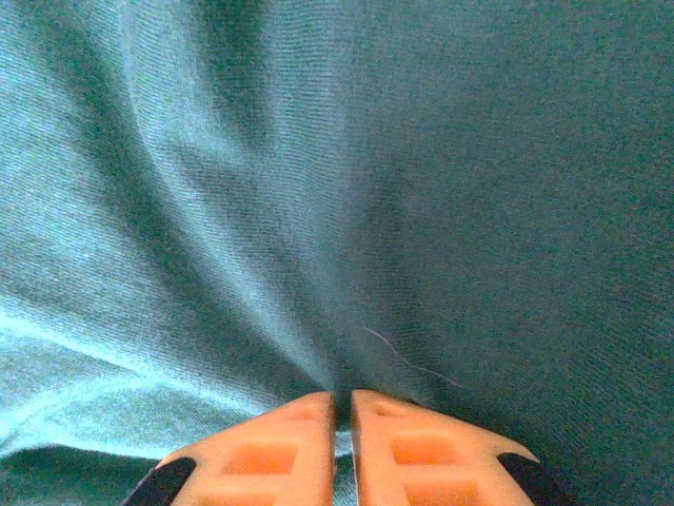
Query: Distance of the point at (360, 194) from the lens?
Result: Somewhere near 7.8 cm.
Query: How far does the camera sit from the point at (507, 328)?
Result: Estimated at 7.5 cm.
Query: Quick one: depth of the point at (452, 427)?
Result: Its depth is about 7.2 cm.
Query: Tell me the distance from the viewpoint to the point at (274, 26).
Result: It's about 7.6 cm away.
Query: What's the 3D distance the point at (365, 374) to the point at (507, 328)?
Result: Best guess: 3.3 cm.
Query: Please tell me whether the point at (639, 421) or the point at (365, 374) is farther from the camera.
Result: The point at (365, 374) is deeper.
